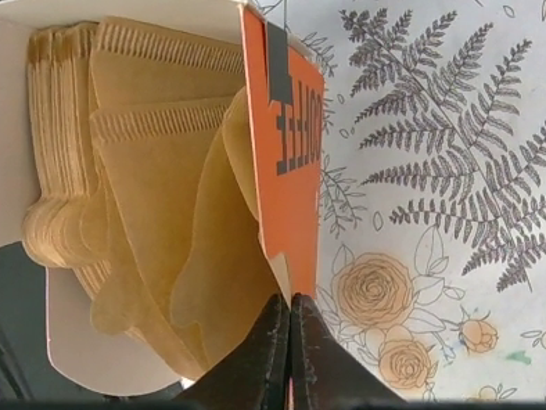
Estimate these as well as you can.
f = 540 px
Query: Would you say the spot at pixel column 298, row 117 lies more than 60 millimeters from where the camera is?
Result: Yes.
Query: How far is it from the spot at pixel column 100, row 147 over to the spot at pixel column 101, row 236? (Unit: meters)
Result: The distance from the spot at pixel column 100, row 147 to the spot at pixel column 101, row 236 is 0.023 meters.
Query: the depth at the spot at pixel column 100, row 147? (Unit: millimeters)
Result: In camera coordinates, the spot at pixel column 100, row 147 has a depth of 133 millimeters.
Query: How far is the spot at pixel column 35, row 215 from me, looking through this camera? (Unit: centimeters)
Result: Measured from the camera, the spot at pixel column 35, row 215 is 14.4 centimeters away.
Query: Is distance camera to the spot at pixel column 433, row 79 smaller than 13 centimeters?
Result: No.
